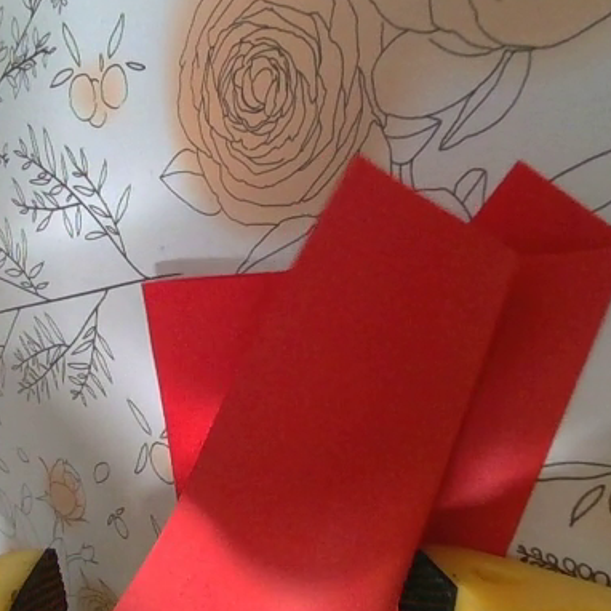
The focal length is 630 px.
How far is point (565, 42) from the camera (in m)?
0.067
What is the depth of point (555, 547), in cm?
7.9
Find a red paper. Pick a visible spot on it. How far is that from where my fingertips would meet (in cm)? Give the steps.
Where the fingertips would meet: pixel (234, 575), depth ≈ 9.3 cm
Red paper: pixel (256, 610), depth ≈ 9.2 cm
Forward = object depth - fingertip depth = 9.2 - 9.3 = -0.1 cm
Right of the fingertips ≈ 0.3 cm
Down from the fingertips ≈ 0.5 cm
Distance = √(forward² + right² + down²) = √((-0.1)² + 0.3² + 0.5²) = 0.6 cm
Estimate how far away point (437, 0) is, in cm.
7.6
